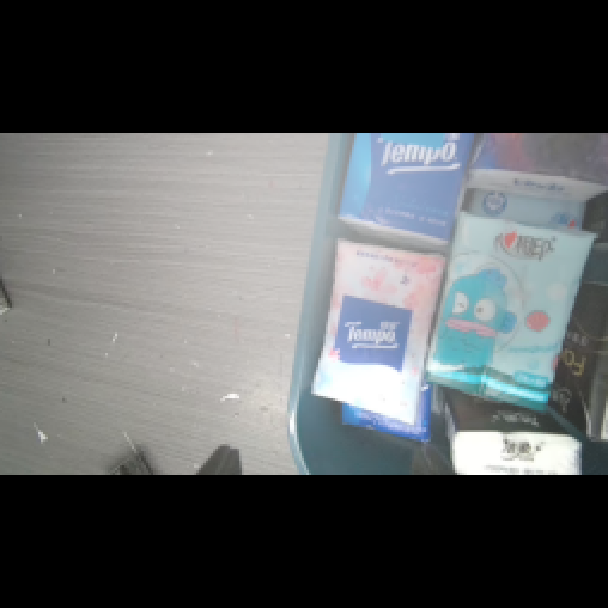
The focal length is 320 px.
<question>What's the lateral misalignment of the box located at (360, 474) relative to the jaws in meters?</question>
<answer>That's 0.014 m to the right.</answer>
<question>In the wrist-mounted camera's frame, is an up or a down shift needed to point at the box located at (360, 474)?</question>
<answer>The answer is down.</answer>
